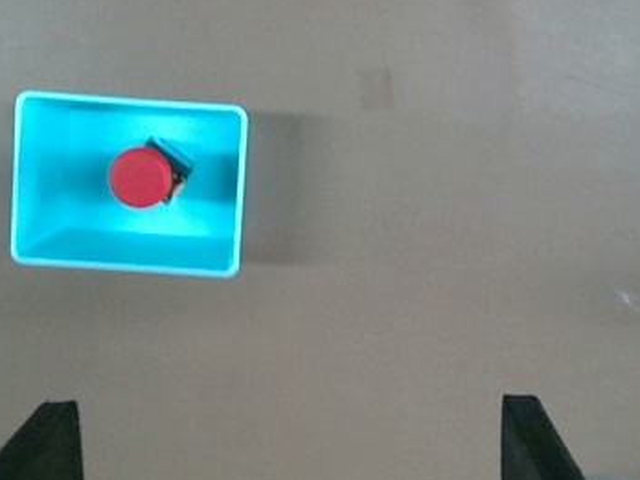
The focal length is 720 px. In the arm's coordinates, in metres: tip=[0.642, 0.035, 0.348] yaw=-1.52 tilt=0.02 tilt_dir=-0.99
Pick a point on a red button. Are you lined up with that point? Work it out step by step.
Red button: at (137, 177)
Spot straight below the gripper: (319, 192)
Offset right in the picture ≈ -0.111 m
Offset up in the picture ≈ 0.023 m
Picture right, in the arm's axes = (cos(yaw), sin(yaw)) = (cos(-1.52), sin(-1.52)) = (0.051, -0.999)
Picture up, in the arm's axes = (-sin(yaw), cos(yaw)) = (0.999, 0.051)
Move = offset right × picture right + offset up × picture up = -0.111 × (0.051, -0.999) + 0.023 × (0.999, 0.051) = (0.017, 0.112) m
Goal = tip + move = (0.642, 0.035) + (0.017, 0.112) = (0.659, 0.147) m
Distance to move = √(0.017² + 0.112²) = 0.113 m
Lined up (within 0.02 m)? 0.113 ≥ 0.02, so no
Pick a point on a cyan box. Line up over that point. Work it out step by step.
Cyan box: at (41, 184)
Spot straight below the gripper: (319, 192)
Offset right in the picture ≈ -0.186 m
Offset up in the picture ≈ 0.014 m
Picture right, in the arm's axes = (cos(yaw), sin(yaw)) = (cos(-1.52), sin(-1.52)) = (0.051, -0.999)
Picture up, in the arm's axes = (-sin(yaw), cos(yaw)) = (0.999, 0.051)
Move = offset right × picture right + offset up × picture up = -0.186 × (0.051, -0.999) + 0.014 × (0.999, 0.051) = (0.005, 0.187) m
Goal = tip + move = (0.642, 0.035) + (0.005, 0.187) = (0.647, 0.222) m
Distance to move = √(0.005² + 0.187²) = 0.187 m
Lined up before moving (within 0.02 m)? 0.187 ≥ 0.02, so no
